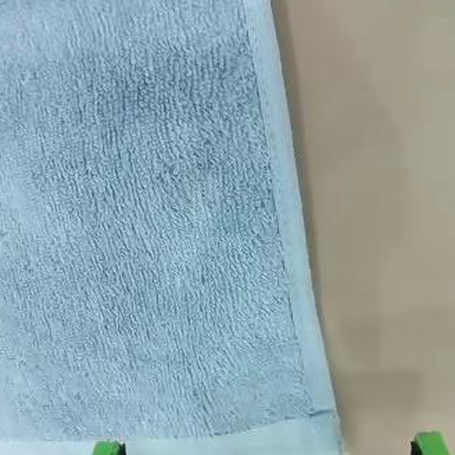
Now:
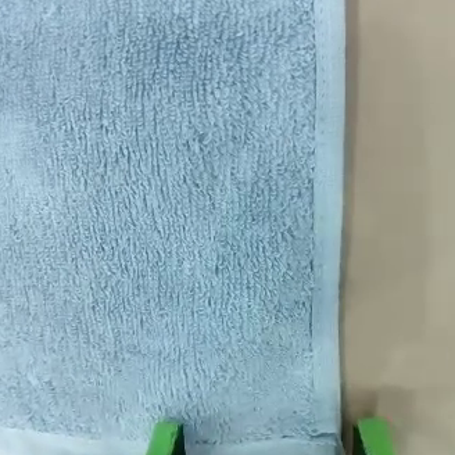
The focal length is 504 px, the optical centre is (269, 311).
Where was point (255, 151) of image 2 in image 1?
[219, 173]
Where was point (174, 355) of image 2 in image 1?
[179, 358]
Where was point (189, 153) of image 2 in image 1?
[163, 184]
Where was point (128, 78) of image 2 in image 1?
[102, 127]
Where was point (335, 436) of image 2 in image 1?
[331, 412]
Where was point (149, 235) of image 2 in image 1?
[142, 258]
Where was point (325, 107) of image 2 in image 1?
[272, 125]
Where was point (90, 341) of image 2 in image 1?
[107, 356]
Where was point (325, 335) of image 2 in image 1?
[306, 323]
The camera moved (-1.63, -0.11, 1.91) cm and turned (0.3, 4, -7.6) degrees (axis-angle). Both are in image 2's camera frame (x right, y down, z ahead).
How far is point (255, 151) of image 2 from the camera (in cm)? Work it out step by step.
Match in image 1: (219, 173)
Lens distortion: too large to triangulate
Depth by eye ≈ 12.9 cm
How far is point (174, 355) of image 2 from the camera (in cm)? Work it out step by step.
Match in image 1: (179, 358)
Lens distortion: small
Corrected for the turn = (179, 358) rotated by (-0.3, -4, 7.6) degrees = (136, 347)
Disparity in x = 136 − 174 = -38 px
Pixels from centre = 136 − 269 = -133 px
Depth = (focal length × move right − pixels from centre × move ahead) / disparity = (504 × (-1.63) − (-133) × 1.91) / (-38) = (-821.52 − (-254.03)) / (-38) = -567.49 / (-38) = 14.9 cm
